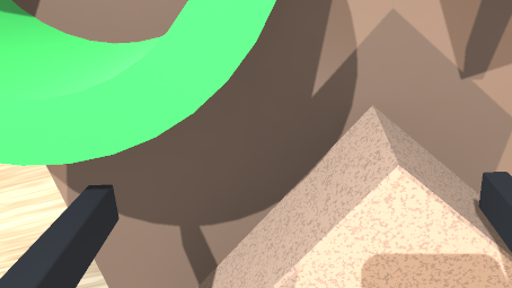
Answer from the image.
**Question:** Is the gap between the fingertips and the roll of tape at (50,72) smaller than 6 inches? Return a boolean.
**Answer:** True

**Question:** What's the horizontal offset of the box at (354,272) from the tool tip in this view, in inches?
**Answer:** 0.5 inches right

